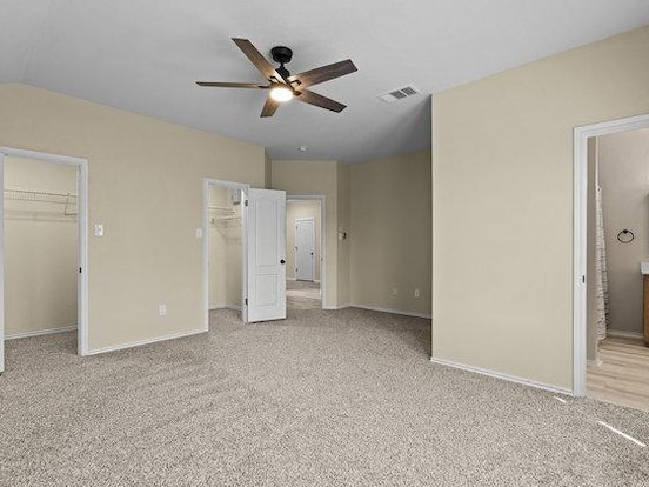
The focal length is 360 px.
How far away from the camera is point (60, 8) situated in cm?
240

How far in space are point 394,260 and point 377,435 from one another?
168 inches

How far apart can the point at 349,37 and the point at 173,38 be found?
1303 millimetres

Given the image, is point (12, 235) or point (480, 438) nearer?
point (480, 438)

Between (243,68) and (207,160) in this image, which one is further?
(207,160)

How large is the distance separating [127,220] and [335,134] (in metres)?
2.84

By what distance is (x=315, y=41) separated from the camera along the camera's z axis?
272 centimetres

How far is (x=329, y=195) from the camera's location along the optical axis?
6.58 m

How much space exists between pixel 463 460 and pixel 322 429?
0.84 meters

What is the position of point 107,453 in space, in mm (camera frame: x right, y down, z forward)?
(-1228, 1190, 2066)

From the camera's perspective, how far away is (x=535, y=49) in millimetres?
2834

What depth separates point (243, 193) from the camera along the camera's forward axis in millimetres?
5393

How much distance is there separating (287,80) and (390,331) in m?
3.45

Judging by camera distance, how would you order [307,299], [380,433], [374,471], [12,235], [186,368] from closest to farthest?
[374,471] → [380,433] → [186,368] → [12,235] → [307,299]

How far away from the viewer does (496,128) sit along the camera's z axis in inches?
127

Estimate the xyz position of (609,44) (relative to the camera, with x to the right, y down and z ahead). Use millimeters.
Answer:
(2113, -1476, 2659)

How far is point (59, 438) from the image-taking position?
87.7 inches

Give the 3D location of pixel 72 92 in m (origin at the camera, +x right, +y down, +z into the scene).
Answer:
(-2.53, -1.51, 3.68)

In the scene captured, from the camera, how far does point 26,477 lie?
186 cm

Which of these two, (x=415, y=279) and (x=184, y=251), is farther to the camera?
(x=415, y=279)

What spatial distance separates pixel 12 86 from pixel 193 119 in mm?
1653

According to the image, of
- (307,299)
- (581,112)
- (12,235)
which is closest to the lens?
(581,112)

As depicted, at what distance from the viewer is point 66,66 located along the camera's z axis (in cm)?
316
